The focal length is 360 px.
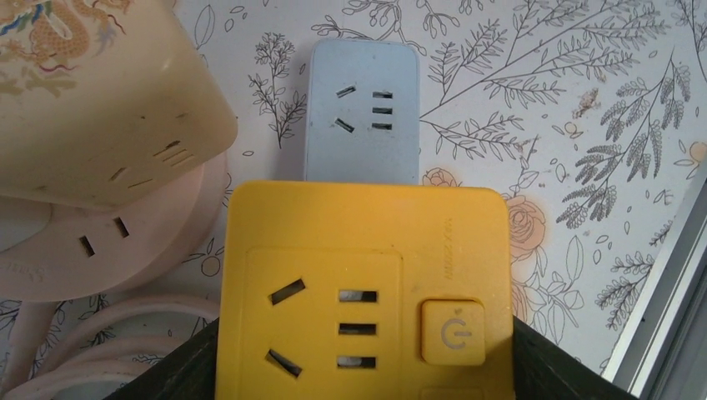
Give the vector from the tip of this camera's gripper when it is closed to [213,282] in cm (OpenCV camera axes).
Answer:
(-6.2, 0.1, 5.7)

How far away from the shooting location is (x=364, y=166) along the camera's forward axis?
0.136 metres

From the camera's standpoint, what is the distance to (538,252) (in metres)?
0.165

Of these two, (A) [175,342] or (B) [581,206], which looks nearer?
(A) [175,342]

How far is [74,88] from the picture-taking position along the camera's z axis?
0.237 ft

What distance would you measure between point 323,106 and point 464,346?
0.099 metres

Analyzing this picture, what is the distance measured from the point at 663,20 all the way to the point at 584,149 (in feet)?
0.283

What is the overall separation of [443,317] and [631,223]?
15.2cm

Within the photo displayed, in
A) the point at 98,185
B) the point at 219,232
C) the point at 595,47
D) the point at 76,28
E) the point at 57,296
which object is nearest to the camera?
the point at 76,28

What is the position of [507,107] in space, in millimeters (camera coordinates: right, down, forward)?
(74, -44, 174)

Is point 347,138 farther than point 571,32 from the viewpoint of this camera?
No

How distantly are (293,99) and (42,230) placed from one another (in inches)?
4.17

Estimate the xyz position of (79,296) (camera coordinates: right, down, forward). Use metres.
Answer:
(-0.093, 0.033, 0.121)

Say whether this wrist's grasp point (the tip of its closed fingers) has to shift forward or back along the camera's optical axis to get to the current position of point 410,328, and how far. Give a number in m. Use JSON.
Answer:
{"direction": "back", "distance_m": 0.024}

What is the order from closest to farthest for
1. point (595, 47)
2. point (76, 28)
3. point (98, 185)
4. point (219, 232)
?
point (76, 28), point (98, 185), point (219, 232), point (595, 47)

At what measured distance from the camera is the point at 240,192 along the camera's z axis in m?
0.073

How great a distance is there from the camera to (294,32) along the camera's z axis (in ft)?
0.559

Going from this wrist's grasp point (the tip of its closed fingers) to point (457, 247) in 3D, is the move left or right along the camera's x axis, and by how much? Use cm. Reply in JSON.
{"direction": "right", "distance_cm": 1.9}

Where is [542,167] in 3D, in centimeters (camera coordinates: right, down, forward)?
(8.9, -1.5, 17.1)

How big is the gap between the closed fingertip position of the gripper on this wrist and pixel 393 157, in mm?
67

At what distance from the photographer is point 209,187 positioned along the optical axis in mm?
145

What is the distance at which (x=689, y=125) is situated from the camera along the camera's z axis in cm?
18.0

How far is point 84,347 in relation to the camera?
0.453 feet

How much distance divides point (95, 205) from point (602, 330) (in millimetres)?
208

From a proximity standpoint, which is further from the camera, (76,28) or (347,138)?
(347,138)

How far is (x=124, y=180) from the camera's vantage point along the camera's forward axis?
10.5 centimetres

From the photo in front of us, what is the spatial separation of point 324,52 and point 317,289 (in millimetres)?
103
